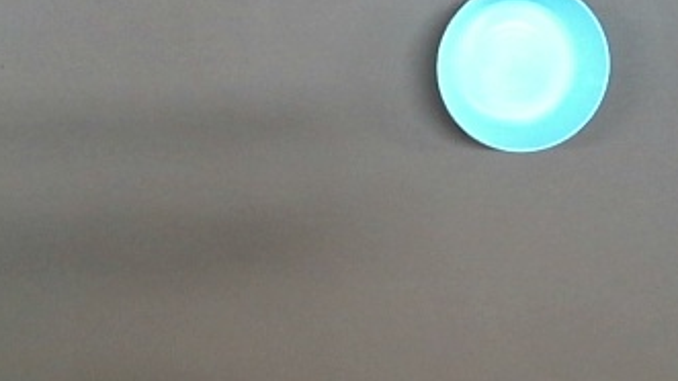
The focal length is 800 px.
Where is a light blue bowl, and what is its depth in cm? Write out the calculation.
Position in the image: (523, 66)
Edge pixels: (437, 65), (609, 65)
Apparent size = 609 − 437 = 172 px
Real size ≈ 12.3 cm
Depth = focal length × real size / apparent size = 800 × 12.3 / 172 = 57.2 cm
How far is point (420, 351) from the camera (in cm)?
63.1
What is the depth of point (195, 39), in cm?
59.9
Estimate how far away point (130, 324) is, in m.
0.64
